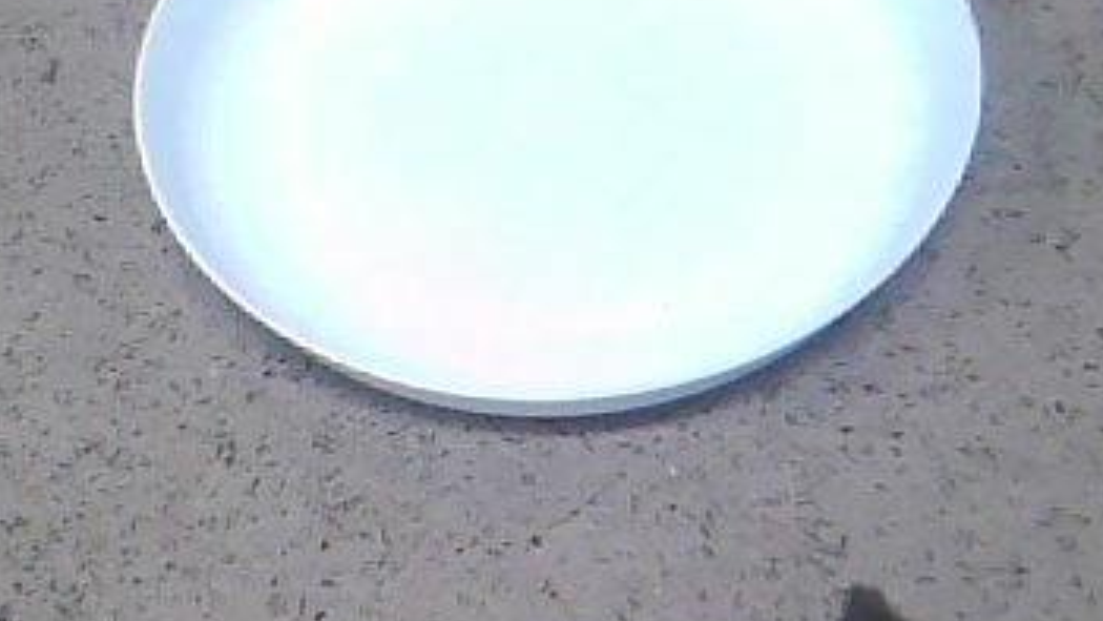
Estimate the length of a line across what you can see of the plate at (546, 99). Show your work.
True size ≈ 18.3 cm
Edges: (137, 102), (978, 102)
Size in pixels = 978 - 137 = 841 px
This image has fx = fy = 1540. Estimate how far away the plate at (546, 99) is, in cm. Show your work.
Distance from the camera = focal length · true size / size in pixels = 1540 · 18.3 / 841 = 33.5 cm
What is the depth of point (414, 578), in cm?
29.5
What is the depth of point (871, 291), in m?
0.30
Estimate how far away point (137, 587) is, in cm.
29.9
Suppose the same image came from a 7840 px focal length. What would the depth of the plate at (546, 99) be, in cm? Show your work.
Distance from the camera = focal length · true size / size in pixels = 7840 · 18.3 / 841 = 170.6 cm
